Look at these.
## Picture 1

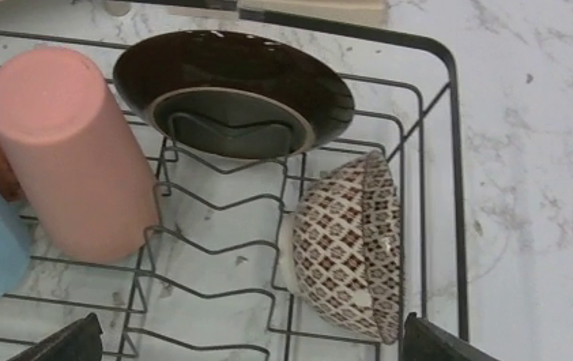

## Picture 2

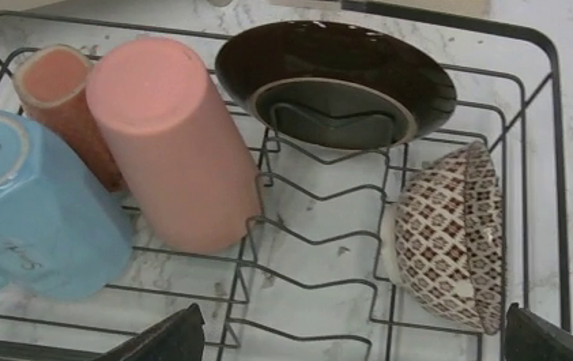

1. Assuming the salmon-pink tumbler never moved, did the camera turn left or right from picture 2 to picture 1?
right
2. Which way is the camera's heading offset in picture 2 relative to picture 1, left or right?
left
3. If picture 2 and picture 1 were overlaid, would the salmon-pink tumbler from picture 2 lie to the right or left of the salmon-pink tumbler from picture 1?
right
